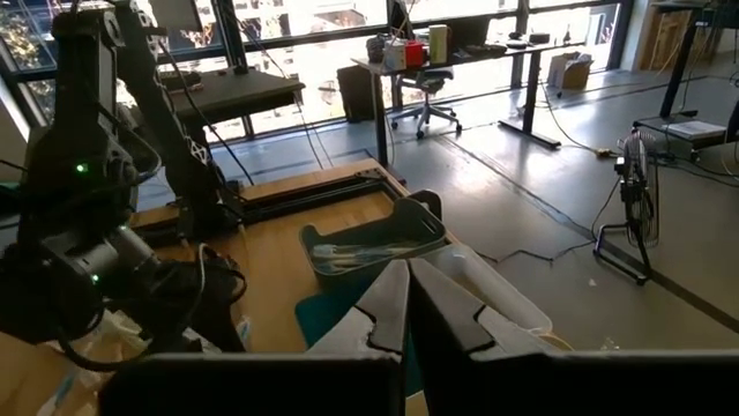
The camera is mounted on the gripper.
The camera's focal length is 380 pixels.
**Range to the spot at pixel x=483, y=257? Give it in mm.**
1962 millimetres

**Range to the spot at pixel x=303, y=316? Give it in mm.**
460 millimetres

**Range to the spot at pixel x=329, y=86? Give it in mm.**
3759 millimetres

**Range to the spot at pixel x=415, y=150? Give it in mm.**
3284 millimetres

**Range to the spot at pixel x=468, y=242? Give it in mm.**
2082 millimetres

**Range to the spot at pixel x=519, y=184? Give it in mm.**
2594 millimetres

